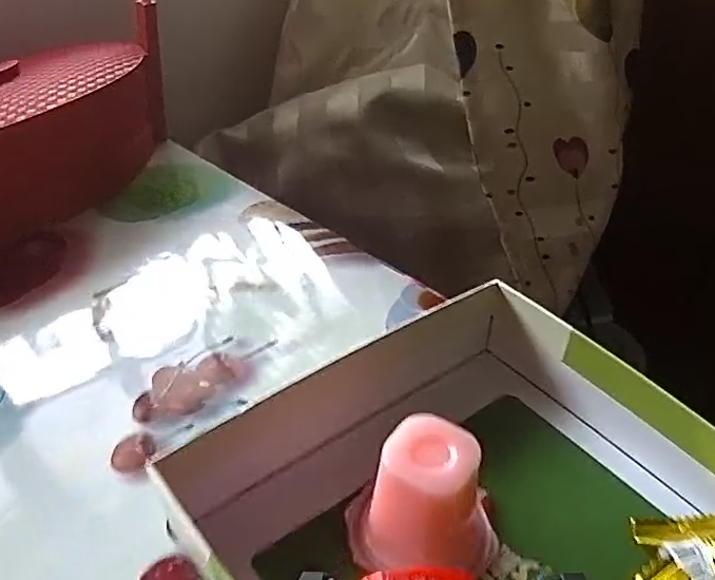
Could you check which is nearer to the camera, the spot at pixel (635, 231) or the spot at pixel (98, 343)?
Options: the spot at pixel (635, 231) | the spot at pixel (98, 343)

the spot at pixel (98, 343)

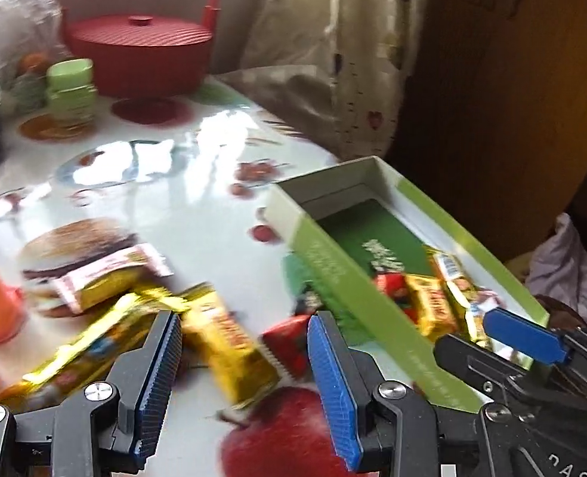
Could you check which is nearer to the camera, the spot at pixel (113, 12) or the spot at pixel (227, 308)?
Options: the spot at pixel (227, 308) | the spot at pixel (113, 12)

the spot at pixel (227, 308)

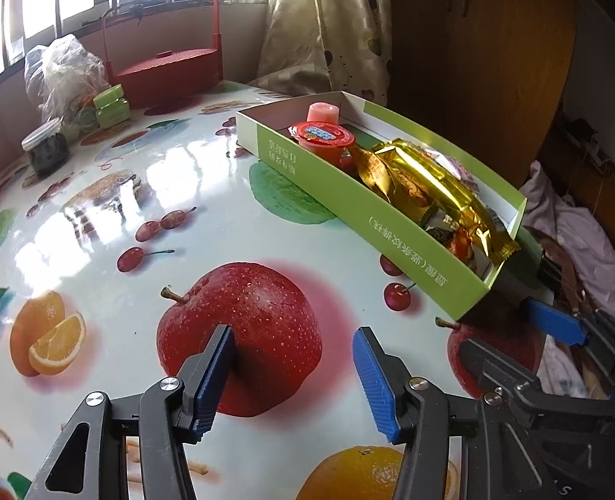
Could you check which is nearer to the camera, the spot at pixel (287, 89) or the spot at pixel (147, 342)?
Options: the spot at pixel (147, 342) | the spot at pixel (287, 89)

the spot at pixel (147, 342)

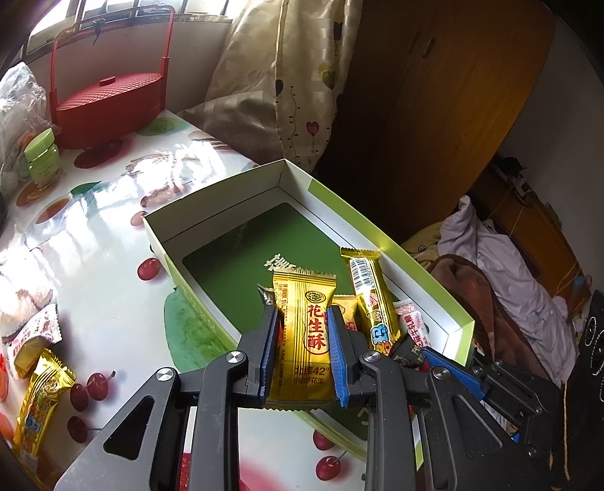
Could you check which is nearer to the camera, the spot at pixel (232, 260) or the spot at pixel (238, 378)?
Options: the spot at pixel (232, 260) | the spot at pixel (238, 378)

the spot at pixel (238, 378)

